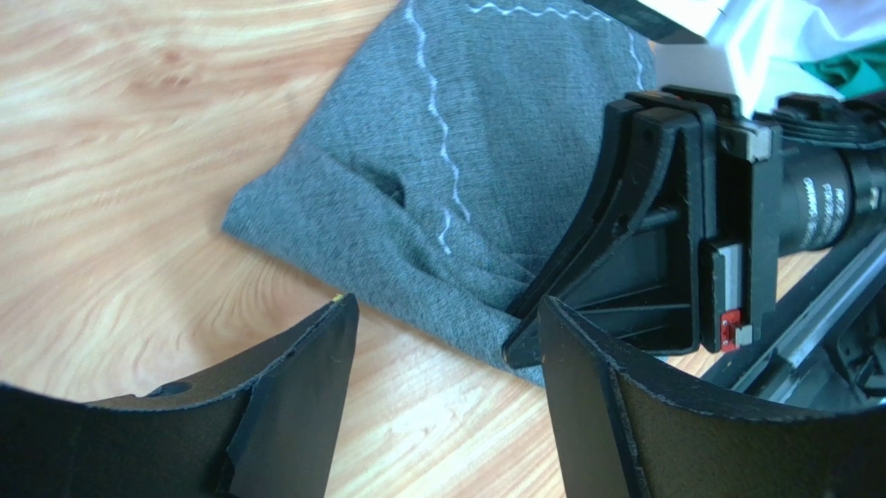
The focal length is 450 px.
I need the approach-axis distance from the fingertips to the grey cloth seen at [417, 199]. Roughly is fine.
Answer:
8 cm
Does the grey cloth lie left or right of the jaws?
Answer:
left
